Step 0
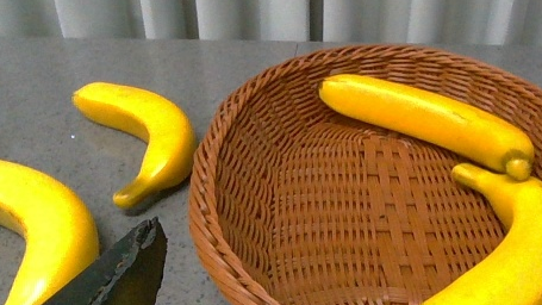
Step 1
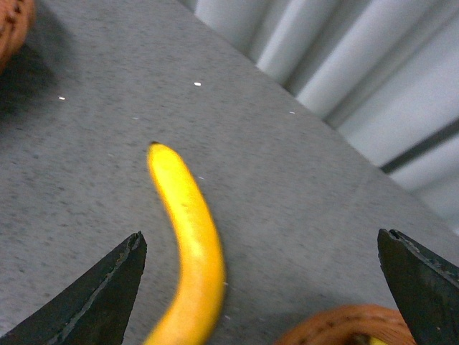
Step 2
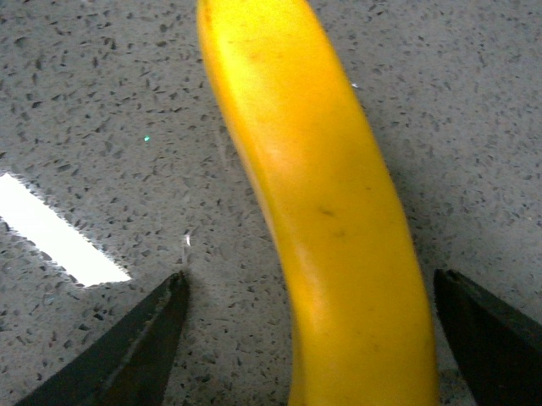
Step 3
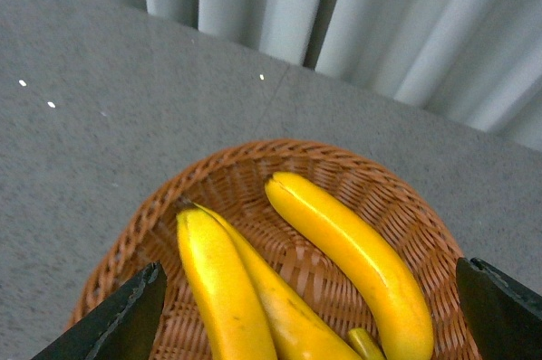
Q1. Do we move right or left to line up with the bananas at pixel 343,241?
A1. right

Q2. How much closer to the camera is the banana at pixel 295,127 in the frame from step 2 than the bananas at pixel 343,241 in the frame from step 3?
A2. 21 cm

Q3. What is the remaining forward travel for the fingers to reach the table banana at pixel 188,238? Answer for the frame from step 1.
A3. 10 cm

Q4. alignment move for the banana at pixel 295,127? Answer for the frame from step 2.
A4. 0 cm left / 5 cm up

